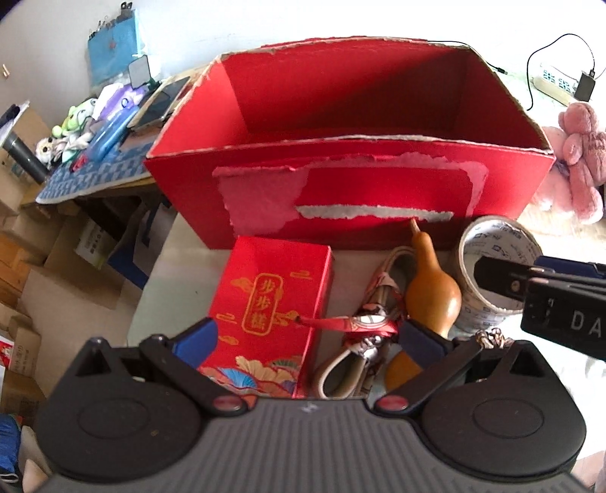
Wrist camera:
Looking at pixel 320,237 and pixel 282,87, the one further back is pixel 282,87.
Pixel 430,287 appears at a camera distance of 0.175 m.
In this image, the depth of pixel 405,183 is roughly 0.172 m.
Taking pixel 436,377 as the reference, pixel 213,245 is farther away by 0.202 m.
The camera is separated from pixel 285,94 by 0.306 m.
